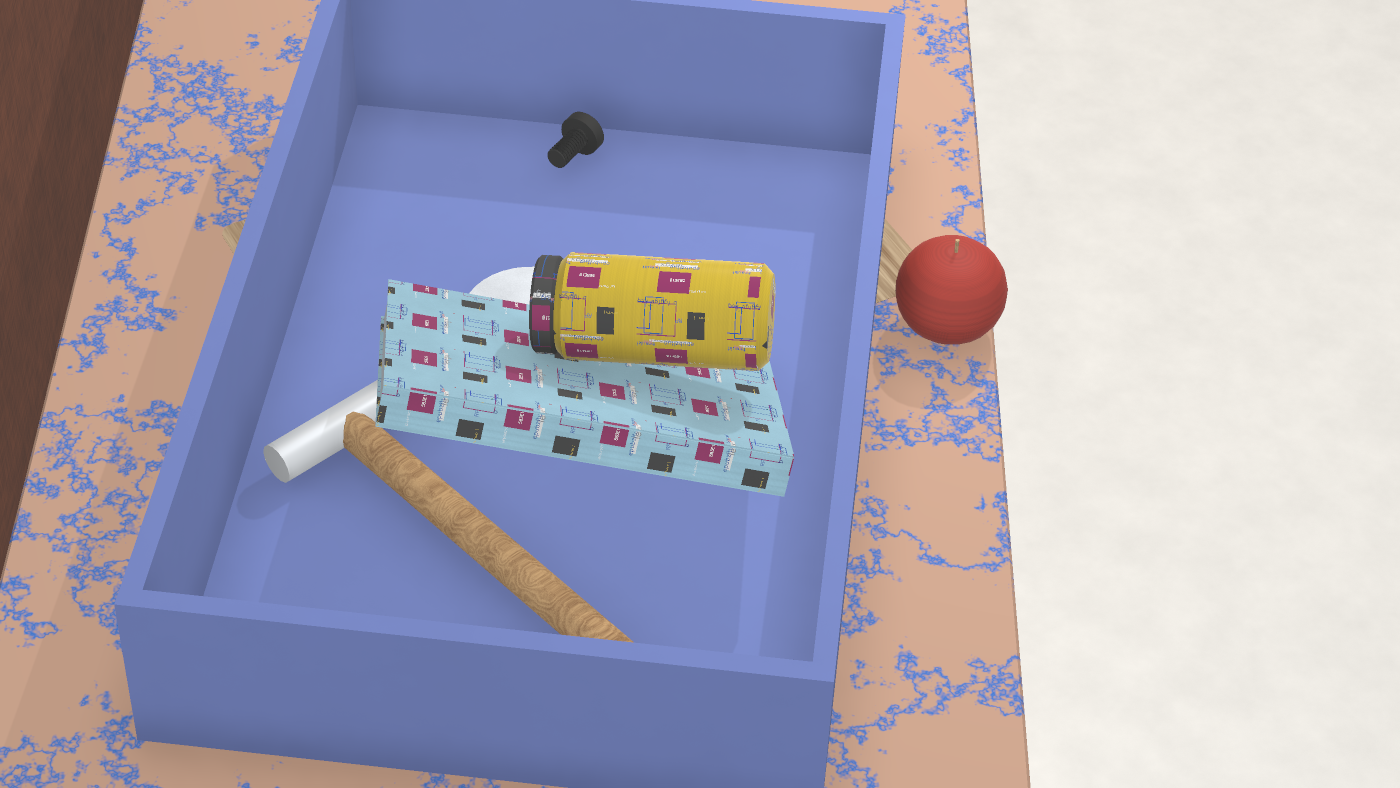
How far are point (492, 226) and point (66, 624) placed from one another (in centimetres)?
43.7

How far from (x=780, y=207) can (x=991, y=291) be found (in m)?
0.197

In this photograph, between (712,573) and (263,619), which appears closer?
(263,619)

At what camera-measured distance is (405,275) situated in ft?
6.523

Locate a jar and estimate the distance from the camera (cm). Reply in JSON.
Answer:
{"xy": [653, 310], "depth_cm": 177.0}

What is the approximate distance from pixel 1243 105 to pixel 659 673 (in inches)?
74.50

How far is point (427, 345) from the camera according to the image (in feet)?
5.866

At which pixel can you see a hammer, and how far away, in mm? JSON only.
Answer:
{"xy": [437, 508], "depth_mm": 1801}

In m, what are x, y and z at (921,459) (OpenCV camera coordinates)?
(0.143, 0.042, 1.883)

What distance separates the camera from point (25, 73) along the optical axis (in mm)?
2194

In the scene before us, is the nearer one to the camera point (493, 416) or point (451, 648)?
point (451, 648)

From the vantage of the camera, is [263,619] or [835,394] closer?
[263,619]

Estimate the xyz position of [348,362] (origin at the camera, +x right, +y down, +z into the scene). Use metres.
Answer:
(-0.232, -0.021, 1.927)

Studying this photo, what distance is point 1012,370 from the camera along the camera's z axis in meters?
3.004

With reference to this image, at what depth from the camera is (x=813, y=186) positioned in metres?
2.066

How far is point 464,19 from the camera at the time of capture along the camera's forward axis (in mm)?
2050

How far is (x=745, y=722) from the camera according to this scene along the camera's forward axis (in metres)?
1.628

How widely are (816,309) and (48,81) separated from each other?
683 millimetres

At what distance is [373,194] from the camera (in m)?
2.046
